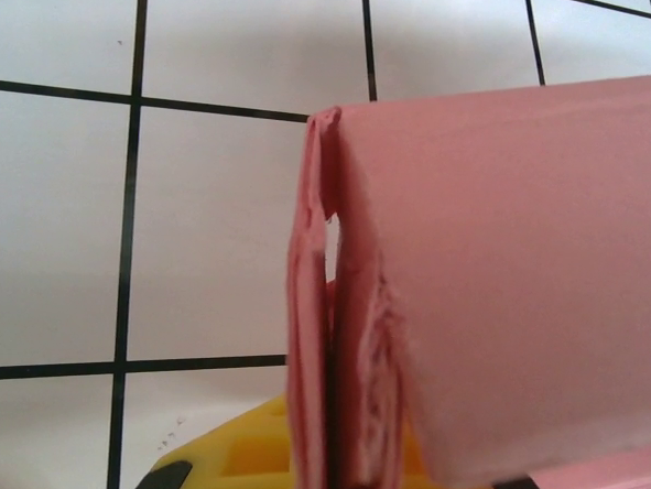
I want the depth gap: how far behind the spot at pixel <23, 425> is the spot at pixel <116, 212>?
a) 0.01 m b) 0.02 m
b

Say whether the spot at pixel <77, 197> is located less than 0.065 m from the camera that shot this.
a) No b) Yes
a

distance from camera to the spot at pixel <8, 107>?
a) 0.28 m b) 0.16 m
b

What's the straight distance from the spot at pixel <23, 425> over to the spot at pixel <116, 212>?
a) 0.26 m b) 0.14 m c) 0.04 m d) 0.07 m
d

Give the 3D distance separating the spot at pixel <111, 373> and the spot at pixel <15, 336>.
a) 0.03 m b) 0.02 m c) 0.05 m
a

Is it more than 0.3 m from the camera to the spot at pixel <111, 373>?
a) Yes b) No
b

Let me know the depth of the spot at pixel <15, 336>.
a) 0.59 m b) 0.14 m c) 0.29 m d) 1.21 m
b

